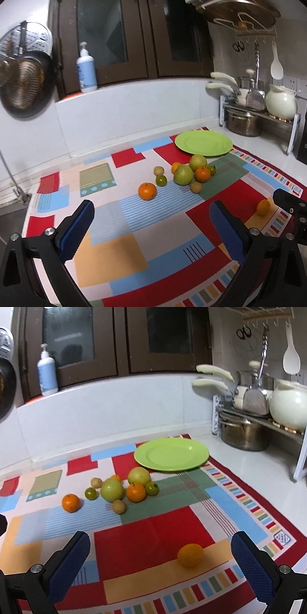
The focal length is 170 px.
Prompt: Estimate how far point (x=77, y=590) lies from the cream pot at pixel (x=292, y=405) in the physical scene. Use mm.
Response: Approx. 580 millimetres.

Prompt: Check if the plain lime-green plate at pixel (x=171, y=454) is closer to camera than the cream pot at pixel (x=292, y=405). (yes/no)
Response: No.

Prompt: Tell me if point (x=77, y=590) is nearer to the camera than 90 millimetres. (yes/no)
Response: No.

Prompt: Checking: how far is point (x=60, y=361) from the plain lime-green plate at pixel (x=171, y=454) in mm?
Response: Approx. 521 millimetres.

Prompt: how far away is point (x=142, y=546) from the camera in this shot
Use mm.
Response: Approx. 246 millimetres.

